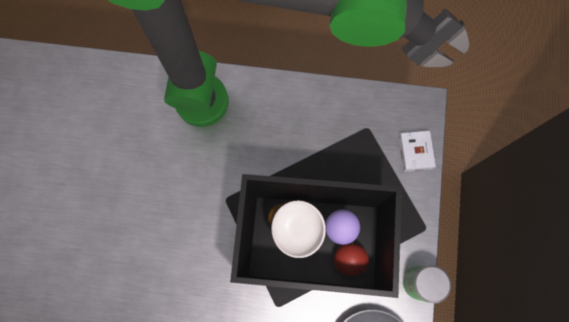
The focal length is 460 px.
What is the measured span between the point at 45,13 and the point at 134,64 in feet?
4.401

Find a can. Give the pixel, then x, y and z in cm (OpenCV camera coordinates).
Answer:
[427, 284], at (28.5, 24.6, 92.2)

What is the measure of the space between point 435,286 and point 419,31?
515 millimetres

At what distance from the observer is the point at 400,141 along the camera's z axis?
1090 millimetres

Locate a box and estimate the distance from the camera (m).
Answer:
[417,151], 1.071 m

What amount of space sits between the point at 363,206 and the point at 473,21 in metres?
1.451

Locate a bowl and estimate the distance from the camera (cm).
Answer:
(298, 229), 93.8 cm

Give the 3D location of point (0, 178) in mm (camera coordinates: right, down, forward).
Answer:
(-688, 41, 1116)

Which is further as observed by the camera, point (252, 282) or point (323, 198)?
point (323, 198)

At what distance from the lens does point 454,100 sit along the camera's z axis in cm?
202.4

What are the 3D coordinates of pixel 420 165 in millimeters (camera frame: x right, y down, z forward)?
(313, 10, 1063)

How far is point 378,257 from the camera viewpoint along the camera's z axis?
3.251ft

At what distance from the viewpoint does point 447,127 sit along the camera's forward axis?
1.997 m

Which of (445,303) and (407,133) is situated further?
(445,303)

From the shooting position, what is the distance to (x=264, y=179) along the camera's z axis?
87.0 cm

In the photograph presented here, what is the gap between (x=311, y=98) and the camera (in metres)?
1.139

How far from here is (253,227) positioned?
104.8 cm

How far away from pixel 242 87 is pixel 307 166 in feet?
0.847

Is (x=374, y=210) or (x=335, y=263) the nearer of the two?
(x=335, y=263)

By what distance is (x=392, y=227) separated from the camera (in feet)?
2.827

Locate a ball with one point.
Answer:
[342,227]
